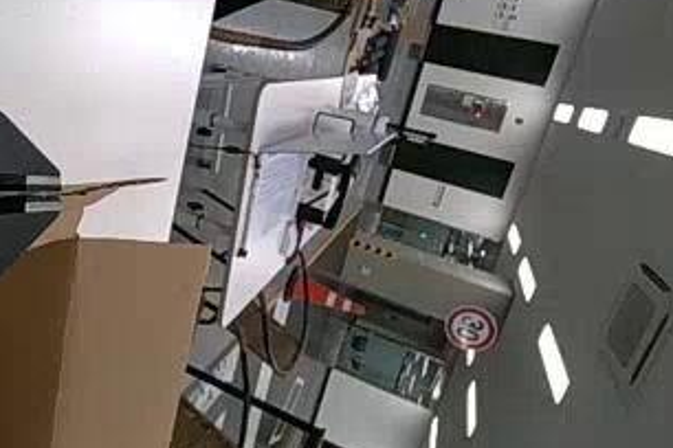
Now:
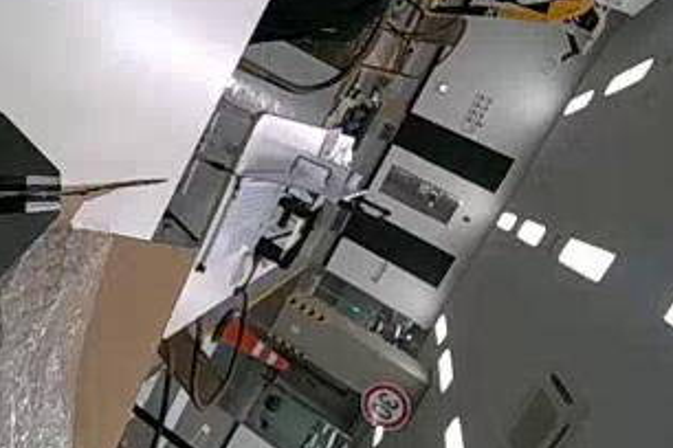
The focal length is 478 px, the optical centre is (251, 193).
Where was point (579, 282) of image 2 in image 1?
[655, 159]
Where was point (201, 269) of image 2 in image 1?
[242, 253]
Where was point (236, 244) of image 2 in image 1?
[274, 217]
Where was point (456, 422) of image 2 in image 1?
[548, 329]
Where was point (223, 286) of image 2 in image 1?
[272, 261]
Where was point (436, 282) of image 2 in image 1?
[499, 192]
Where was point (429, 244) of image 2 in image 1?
[485, 156]
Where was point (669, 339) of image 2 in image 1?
out of view
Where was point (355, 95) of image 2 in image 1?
[371, 24]
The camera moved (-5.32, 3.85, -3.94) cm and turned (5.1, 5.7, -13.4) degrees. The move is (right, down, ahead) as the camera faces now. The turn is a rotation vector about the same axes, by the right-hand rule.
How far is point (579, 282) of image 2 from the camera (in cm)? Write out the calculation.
Same point in image 1: (655, 159)
Lens distortion: small
With the camera's turn undone = (655, 159) rotated by (-5.1, -5.7, 13.4) degrees = (574, 285)
Disparity in x = 574 - 579 = -5 px, too small to triangulate
Estimated depth ≈ 439.5 cm
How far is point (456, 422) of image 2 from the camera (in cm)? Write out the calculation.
Same point in image 1: (548, 329)
Lens distortion: small
With the camera's turn undone = (548, 329) rotated by (-5.1, -5.7, 13.4) degrees = (452, 427)
Disparity in y = 427 - 422 = 5 px, too small to triangulate
Estimated depth ≈ 541.2 cm
